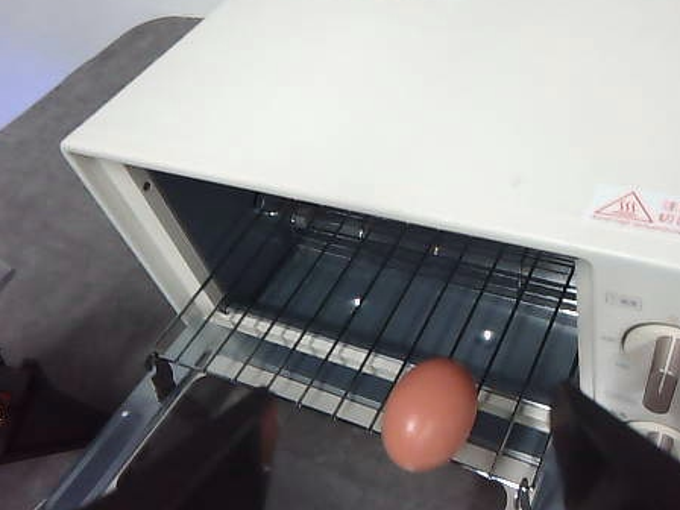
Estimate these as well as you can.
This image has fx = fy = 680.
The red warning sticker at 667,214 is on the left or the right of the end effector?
Right
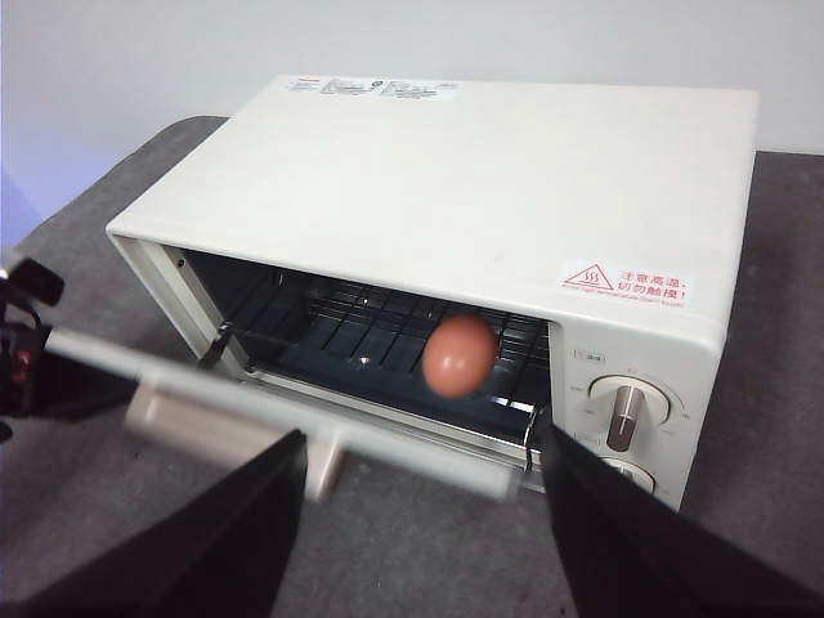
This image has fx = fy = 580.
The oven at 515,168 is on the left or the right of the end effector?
Right
